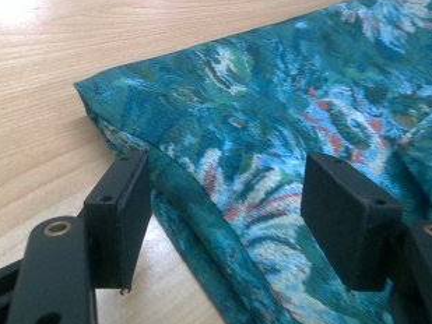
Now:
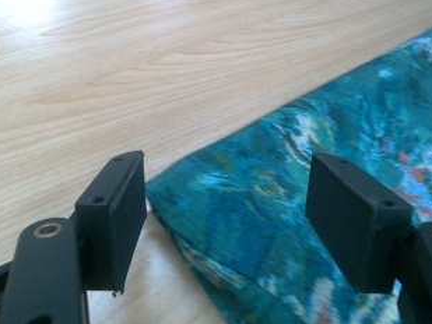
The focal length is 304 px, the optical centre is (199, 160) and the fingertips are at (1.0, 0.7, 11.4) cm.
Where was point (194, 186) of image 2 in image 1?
[117, 83]
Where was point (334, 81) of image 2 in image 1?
[257, 28]
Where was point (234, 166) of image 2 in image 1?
[156, 78]
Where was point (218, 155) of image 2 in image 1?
[143, 68]
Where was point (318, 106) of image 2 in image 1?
[237, 43]
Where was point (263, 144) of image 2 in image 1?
[184, 65]
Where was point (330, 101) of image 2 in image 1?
[249, 40]
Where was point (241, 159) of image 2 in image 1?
[163, 74]
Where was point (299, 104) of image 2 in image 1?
[222, 40]
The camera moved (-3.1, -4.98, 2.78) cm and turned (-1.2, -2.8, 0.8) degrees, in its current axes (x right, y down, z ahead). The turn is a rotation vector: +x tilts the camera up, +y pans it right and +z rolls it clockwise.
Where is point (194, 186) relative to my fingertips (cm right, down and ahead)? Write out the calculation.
Same point in image 1: (117, 83)
Lens distortion: small
Without the rotation = (117, 83) rotated by (1.2, 2.8, -0.8) degrees = (131, 78)
Shift in y = 78 − 186 = -108 px
Pixels from centre = 78 − 160 = -82 px
Depth = (focal length × move down − pixels from centre × move ahead) / shift = (304 × (-4.98) − (-82) × 2.78) / (-108) = (-1513.92 − (-227.96)) / (-108) = -1285.96 / (-108) = 11.9 cm
Right of the camera = (x − centre x) × depth / focal length = (194 − 199) × 11.9 / 304 = -0.2 cm
Down from the camera = (y − centre y) × depth / focal length = (186 − 160) × 11.9 / 304 = 1.0 cm
Offset = (right, down, depth) − fingertips = (-0.2, 1.0, 11.9) − (1.0, 0.7, 11.4) = (-1.2, 0.3, 0.5) cm
Is that point where the fingertips would close? yes
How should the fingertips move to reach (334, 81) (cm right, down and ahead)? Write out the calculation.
Same point in image 1: (257, 28)
Lens distortion: small
Without the rotation = (257, 28) rotated by (1.2, 2.8, -0.8) degrees = (271, 18)
Shift in x = 271 − 334 = -63 px
Pixels from centre = 271 − 199 = 72 px
Depth = (focal length × move right − pixels from centre × move ahead) / shift = (304 × (-3.1) − 72 × 2.78) / (-63) = (-942.4 − 200.16) / (-63) = -1142.56 / (-63) = 18.1 cm
Right of the camera = (x − centre x) × depth / focal length = (334 − 199) × 18.1 / 304 = 8.0 cm
Down from the camera = (y − centre y) × depth / focal length = (81 − 160) × 18.1 / 304 = -4.7 cm
Offset = (right, down, depth) − fingertips = (8.0, -4.7, 18.1) − (1.0, 0.7, 11.4) = (7.0, -5.4, 6.7) cm
Is that point where the fingertips would close? no
